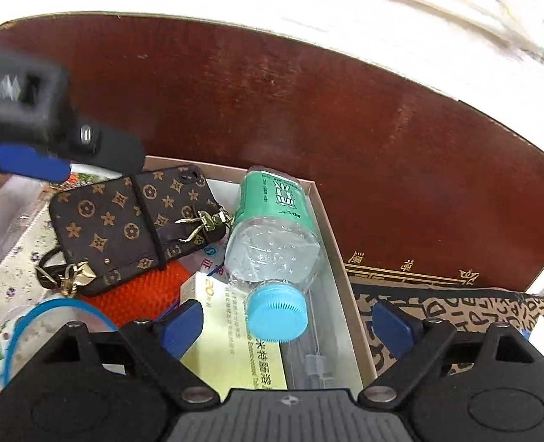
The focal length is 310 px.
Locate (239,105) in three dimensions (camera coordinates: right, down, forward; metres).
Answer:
(-0.030, -0.103, 0.263)

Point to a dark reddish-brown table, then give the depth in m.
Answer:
(322, 117), 0.272 m

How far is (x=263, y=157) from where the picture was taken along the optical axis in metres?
0.29

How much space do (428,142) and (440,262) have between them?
0.18 metres

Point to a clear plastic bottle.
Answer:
(270,230)

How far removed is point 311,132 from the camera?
0.28 meters

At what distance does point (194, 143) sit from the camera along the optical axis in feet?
0.93

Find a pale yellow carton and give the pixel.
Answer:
[235, 342]

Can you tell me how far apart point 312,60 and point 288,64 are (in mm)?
21

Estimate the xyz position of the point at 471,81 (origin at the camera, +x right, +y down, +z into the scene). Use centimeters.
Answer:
(20.4, -14.8, 25.1)

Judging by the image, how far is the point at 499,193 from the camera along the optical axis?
0.32 metres

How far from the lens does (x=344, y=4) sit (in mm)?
218

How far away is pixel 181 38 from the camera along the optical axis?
0.730 feet

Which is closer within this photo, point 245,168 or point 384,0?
point 384,0

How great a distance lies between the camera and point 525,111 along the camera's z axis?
0.896ft

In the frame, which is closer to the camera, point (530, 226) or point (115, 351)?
point (115, 351)

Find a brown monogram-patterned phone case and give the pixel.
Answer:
(127, 221)

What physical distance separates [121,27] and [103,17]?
2.3 centimetres

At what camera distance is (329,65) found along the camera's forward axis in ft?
0.79

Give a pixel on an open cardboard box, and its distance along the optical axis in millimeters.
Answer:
(341, 281), 191 millimeters

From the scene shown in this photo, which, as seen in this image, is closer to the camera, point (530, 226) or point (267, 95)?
point (267, 95)

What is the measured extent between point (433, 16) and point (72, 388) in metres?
0.32
